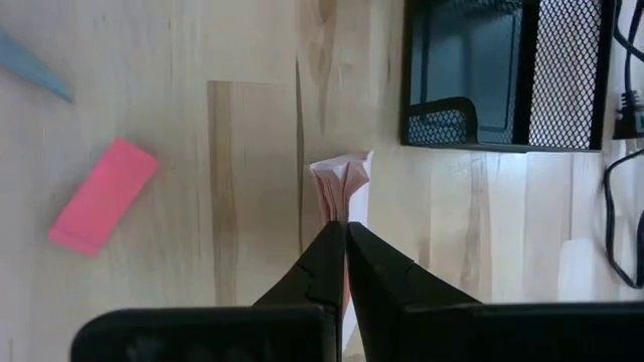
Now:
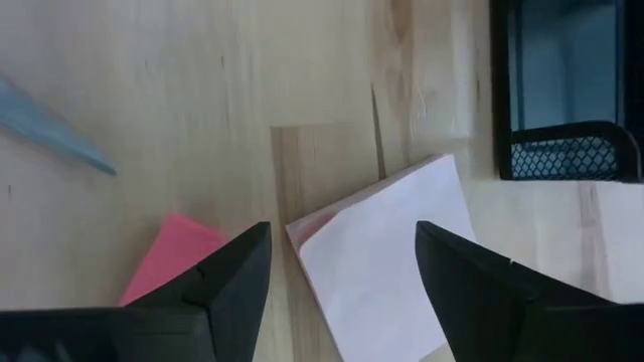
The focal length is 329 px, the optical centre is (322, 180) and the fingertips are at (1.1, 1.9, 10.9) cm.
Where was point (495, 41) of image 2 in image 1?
[407, 30]
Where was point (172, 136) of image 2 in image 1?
[122, 79]
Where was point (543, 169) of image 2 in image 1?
[430, 136]
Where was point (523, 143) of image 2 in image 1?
[416, 114]
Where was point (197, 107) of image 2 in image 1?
[145, 58]
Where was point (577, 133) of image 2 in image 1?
[446, 106]
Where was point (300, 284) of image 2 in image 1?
[224, 212]
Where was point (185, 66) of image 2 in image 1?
[136, 25]
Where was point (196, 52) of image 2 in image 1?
[147, 15]
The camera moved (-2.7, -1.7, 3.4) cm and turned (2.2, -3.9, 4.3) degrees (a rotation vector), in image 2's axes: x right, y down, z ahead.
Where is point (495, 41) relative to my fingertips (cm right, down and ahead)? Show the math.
Match in image 1: (407, 30)
Lens distortion: small
Without the rotation = (407, 30) rotated by (-2.2, 3.9, -4.3) degrees = (419, 36)
Disparity in x = 419 - 495 = -76 px
Pixels from centre = 419 - 322 = 97 px
Depth = (focal length · move right - pixels from centre · move ahead) / disparity = (329 · (-2.7) - 97 · 3.4) / (-76) = (-888.3 - 329.8) / (-76) = -1218.1 / (-76) = 16.0 cm
Right of the camera = (x - centre x) · depth / focal length = (495 - 322) · 16.0 / 329 = 8.4 cm
Down from the camera = (y - centre y) · depth / focal length = (41 - 180) · 16.0 / 329 = -6.8 cm
From the fingertips = (right, down, depth) - fingertips = (8.4, -6.8, 16.0) - (1.1, 1.9, 10.9) = (7.3, -8.7, 5.1) cm
Between the fingers? no
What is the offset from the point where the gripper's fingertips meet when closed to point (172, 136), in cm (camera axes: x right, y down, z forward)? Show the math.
Match in image 1: (122, 79)
Lens distortion: small
Without the rotation = (122, 79) rotated by (-2.2, 3.9, -4.3) degrees = (147, 110)
Disparity in y = 110 - 136 = -26 px
Pixels from centre = 110 - 180 = -70 px
Depth = (focal length · move down - pixels from centre · move ahead) / disparity = (329 · (-1.7) - (-70) · 3.4) / (-26) = (-559.3 - (-238)) / (-26) = -321.3 / (-26) = 12.4 cm
Right of the camera = (x - centre x) · depth / focal length = (172 - 322) · 12.4 / 329 = -5.7 cm
Down from the camera = (y - centre y) · depth / focal length = (136 - 180) · 12.4 / 329 = -1.7 cm
From the fingertips = (right, down, depth) - fingertips = (-5.7, -1.7, 12.4) - (1.1, 1.9, 10.9) = (-6.8, -3.6, 1.5) cm
Between the fingers? no
